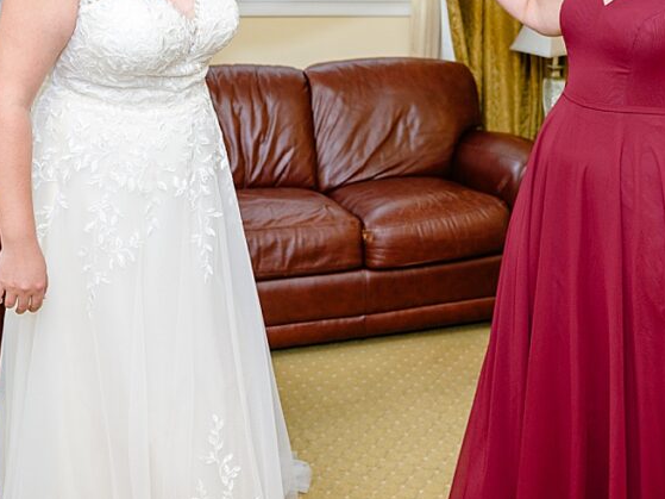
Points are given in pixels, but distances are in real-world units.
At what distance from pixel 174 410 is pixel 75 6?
86 cm

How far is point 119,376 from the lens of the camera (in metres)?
2.10

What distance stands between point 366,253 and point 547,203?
1582 millimetres

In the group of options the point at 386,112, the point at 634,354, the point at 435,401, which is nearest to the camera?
the point at 634,354

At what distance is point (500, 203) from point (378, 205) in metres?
0.47

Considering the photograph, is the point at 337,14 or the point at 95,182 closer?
the point at 95,182

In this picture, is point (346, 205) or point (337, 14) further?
point (337, 14)

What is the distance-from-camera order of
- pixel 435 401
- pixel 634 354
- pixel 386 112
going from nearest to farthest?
pixel 634 354, pixel 435 401, pixel 386 112

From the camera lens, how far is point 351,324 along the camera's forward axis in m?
3.58

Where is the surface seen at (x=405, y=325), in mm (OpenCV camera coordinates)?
(268, 277, 3648)

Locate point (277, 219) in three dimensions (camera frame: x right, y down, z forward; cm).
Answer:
(-19, -11, 349)

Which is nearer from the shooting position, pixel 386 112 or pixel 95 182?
pixel 95 182

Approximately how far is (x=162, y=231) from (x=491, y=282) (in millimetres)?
1921

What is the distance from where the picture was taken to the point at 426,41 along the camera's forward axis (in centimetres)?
447

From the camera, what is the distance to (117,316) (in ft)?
6.79

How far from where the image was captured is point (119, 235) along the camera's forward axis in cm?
204

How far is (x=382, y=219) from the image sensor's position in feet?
11.6

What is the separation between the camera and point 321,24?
14.5 ft

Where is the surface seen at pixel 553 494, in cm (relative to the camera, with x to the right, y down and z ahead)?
(47, 52, 212)

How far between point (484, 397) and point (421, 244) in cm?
141

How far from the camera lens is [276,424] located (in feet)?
7.94

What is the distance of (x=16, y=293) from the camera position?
1.95m

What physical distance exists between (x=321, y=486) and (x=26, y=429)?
89 centimetres
